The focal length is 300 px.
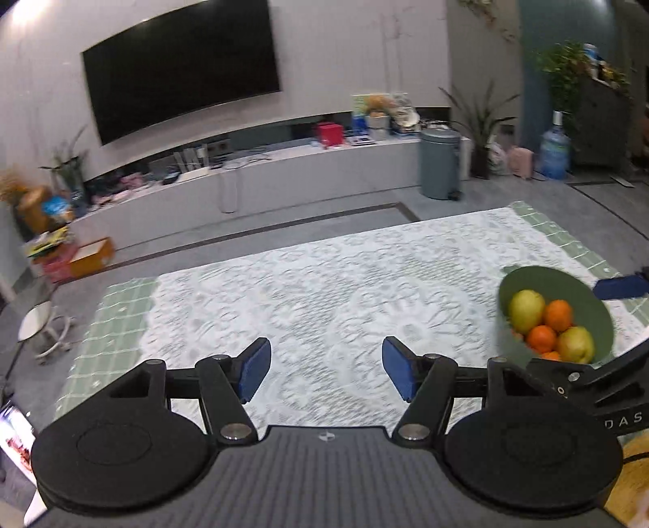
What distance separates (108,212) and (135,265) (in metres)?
0.434

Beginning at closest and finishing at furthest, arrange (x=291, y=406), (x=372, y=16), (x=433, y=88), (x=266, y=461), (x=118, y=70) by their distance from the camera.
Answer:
(x=266, y=461) → (x=291, y=406) → (x=118, y=70) → (x=372, y=16) → (x=433, y=88)

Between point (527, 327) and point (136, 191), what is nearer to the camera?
point (527, 327)

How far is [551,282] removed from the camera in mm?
386

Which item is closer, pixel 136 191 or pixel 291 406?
pixel 291 406

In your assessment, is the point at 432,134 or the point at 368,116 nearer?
the point at 432,134

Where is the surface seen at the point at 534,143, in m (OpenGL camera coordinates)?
(1.883, 1.154, -2.079)

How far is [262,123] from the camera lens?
172.7 centimetres

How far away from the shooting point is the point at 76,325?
115.3cm

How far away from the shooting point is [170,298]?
563mm

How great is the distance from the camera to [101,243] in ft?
5.216

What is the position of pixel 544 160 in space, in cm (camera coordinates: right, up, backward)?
(184.3, 93.2, -194.4)

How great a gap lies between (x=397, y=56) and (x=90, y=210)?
2.320 meters

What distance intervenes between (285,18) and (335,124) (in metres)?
0.788

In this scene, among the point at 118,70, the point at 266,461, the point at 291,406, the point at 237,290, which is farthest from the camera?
the point at 118,70

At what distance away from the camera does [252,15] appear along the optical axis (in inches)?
48.52

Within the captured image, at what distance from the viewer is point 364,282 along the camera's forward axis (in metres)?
0.539

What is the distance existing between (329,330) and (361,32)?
190.7 centimetres

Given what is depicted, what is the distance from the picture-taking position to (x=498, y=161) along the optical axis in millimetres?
1913

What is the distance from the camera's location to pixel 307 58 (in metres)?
1.523

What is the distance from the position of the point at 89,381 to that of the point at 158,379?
1.689ft

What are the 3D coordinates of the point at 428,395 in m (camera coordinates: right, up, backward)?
(0.028, -0.034, -0.074)

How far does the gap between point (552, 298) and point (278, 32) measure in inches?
74.33
